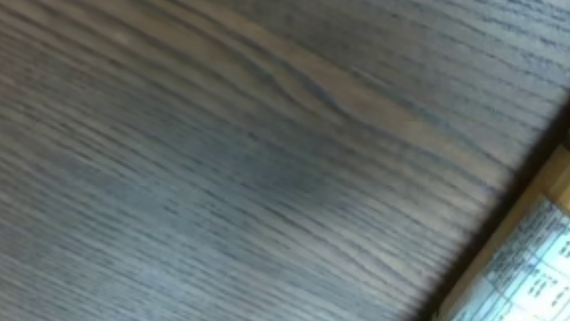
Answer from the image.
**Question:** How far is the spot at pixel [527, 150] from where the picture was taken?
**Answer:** 0.210 meters

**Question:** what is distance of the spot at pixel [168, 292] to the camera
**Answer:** 0.245 meters

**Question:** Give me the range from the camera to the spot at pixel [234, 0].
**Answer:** 0.206 meters

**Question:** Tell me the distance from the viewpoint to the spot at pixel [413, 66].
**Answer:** 0.206 meters

